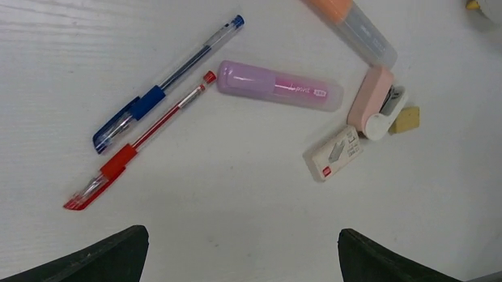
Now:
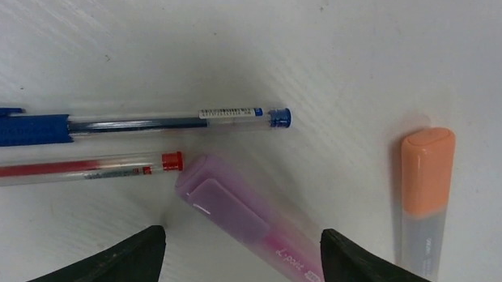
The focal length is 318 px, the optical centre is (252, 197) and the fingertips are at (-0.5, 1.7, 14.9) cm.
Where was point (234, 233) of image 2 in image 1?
[262, 97]
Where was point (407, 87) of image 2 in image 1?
out of view
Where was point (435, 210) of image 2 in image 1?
[348, 6]
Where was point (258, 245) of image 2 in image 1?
[277, 93]
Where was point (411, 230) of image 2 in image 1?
[348, 29]
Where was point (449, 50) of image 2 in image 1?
out of view
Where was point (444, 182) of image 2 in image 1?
out of view
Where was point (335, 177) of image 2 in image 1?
[287, 33]
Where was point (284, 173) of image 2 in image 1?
[261, 48]
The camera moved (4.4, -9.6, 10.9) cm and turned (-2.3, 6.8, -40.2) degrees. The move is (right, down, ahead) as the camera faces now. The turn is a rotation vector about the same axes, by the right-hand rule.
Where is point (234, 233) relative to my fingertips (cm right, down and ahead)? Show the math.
Match in image 1: (262, 97)
Lens distortion: small
Corrected for the turn = (262, 97) rotated by (2.3, -6.8, 40.2) degrees = (294, 102)
Parallax in y = 102 - 233 = -131 px
Pixels from centre = 102 - 197 = -95 px
Depth = (focal length * move down - pixels from centre * move ahead) / parallax = (318 * (-9.6) - (-95) * 10.9) / (-131) = (-3052.8 - (-1035.5)) / (-131) = -2017.3 / (-131) = 15.4 cm
Right of the camera = (x - centre x) * depth / focal length = (234 - 252) * 15.4 / 318 = -0.9 cm
Down from the camera = (y - centre y) * depth / focal length = (233 - 197) * 15.4 / 318 = 1.7 cm
From the fingertips = (right, down, depth) - fingertips = (-0.9, 1.7, 15.4) - (-0.5, 1.7, 14.9) = (-0.4, 0.0, 0.5) cm
Would the fingertips close on that exact spot? yes
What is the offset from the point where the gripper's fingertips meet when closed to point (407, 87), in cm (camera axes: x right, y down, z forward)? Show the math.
Match in image 1: out of view, so can't triangulate
Depth ~ 13.8 cm
Right of the camera = (x - centre x) * depth / focal length = (407 - 252) * 13.8 / 318 = 6.7 cm
Down from the camera = (y - centre y) * depth / focal length = (87 - 197) * 13.8 / 318 = -4.8 cm
From the fingertips = (right, down, depth) - fingertips = (6.7, -4.8, 13.8) - (-0.5, 1.7, 14.9) = (7.2, -6.5, -1.1) cm
Would the fingertips close on that exact spot? no
